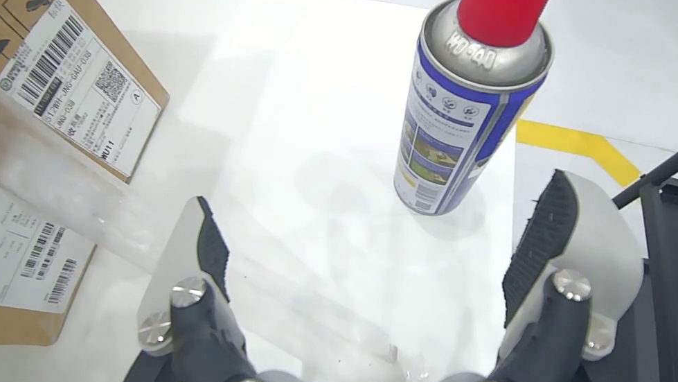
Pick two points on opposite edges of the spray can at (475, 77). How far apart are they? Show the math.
True size ≈ 5.9 cm
Opposite edges: (419, 38), (522, 109)
Size in pixels = √((522 - 419)² + (109 - 38)²) = 125 px
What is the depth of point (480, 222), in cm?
27.4
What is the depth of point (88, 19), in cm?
22.1
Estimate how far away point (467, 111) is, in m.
0.155
